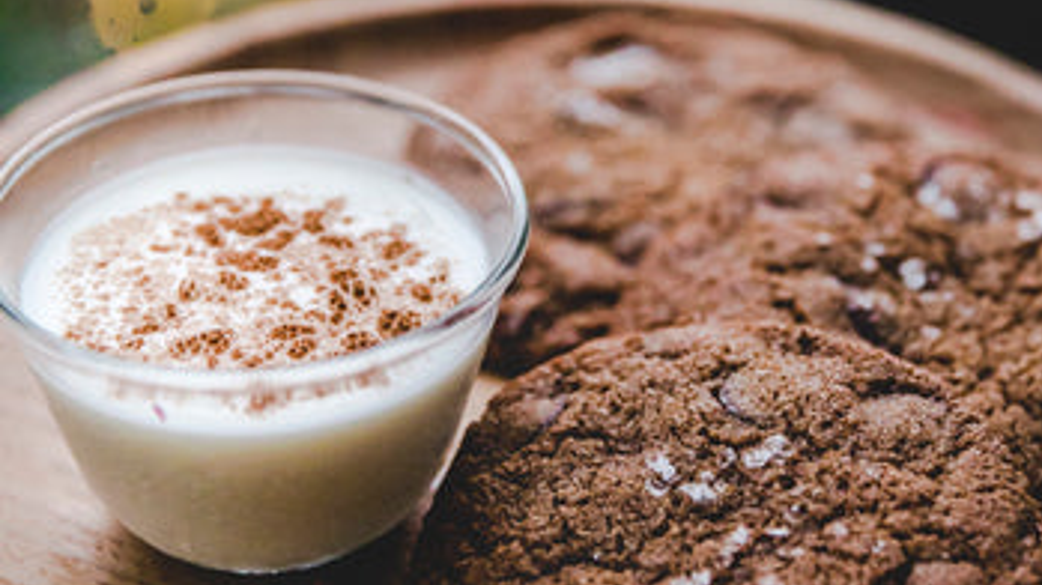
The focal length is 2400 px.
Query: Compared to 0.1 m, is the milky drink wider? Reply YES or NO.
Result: NO
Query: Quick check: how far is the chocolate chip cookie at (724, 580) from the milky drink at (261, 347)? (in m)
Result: It comes to 0.075 m.
